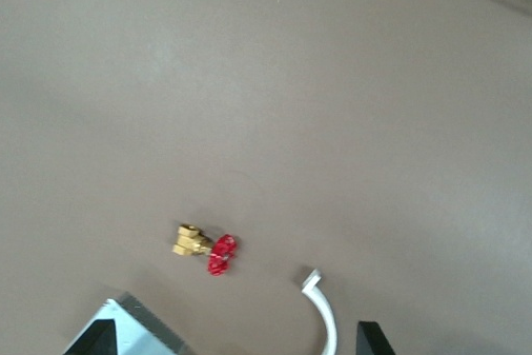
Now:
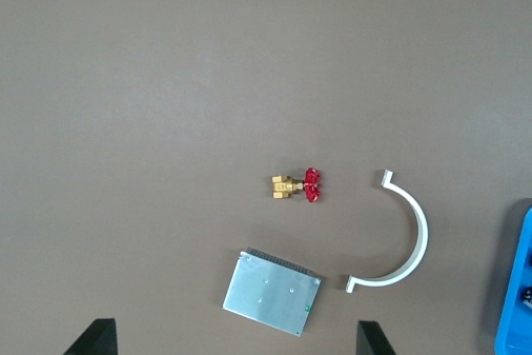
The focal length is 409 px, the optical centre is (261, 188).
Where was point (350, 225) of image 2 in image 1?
[251, 314]
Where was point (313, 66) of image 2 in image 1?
[280, 116]
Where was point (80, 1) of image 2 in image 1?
out of view
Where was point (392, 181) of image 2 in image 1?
[317, 286]
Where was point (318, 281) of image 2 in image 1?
out of view
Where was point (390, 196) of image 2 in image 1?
[307, 301]
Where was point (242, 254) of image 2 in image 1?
[110, 302]
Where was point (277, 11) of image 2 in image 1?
[263, 30]
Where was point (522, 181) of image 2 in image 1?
[459, 342]
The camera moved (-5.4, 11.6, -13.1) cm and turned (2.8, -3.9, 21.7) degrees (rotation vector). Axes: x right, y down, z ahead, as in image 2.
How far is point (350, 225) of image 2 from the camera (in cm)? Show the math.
Same point in image 1: (251, 314)
Lens distortion: small
Without the rotation = (251, 314) rotated by (-2.8, 3.9, -21.7) degrees = (330, 326)
Shift in y = 326 − 225 = 101 px
Pixels from centre = 326 − 188 = 138 px
Depth = (focal length × move down − pixels from centre × move ahead) / shift = (409 × 11.6 − 138 × (-13.1)) / 101 = (4744.4 − (-1807.8)) / 101 = 6552.2 / 101 = 64.9 cm
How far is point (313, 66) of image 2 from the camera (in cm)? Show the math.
Same point in image 1: (280, 116)
Lens distortion: small
Without the rotation = (280, 116) rotated by (-2.8, 3.9, -21.7) degrees = (283, 129)
Shift in y = 129 − 66 = 63 px
Pixels from centre = 129 − 188 = -59 px
Depth = (focal length × move down − pixels from centre × move ahead) / shift = (409 × 11.6 − (-59) × (-13.1)) / 63 = (4744.4 − 772.9) / 63 = 3971.5 / 63 = 63.0 cm
